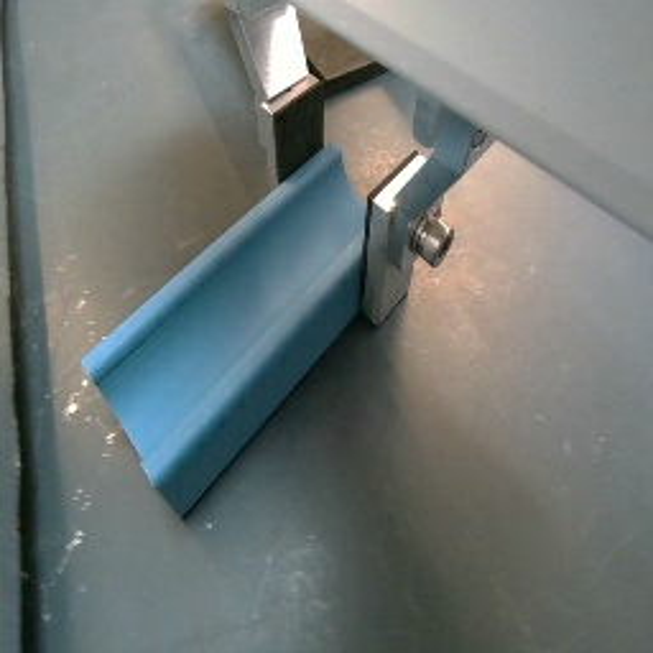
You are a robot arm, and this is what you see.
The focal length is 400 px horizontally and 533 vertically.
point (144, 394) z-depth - 0.112 meters.
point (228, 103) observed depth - 0.207 meters.
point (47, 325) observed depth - 0.145 meters.
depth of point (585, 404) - 0.121 meters.
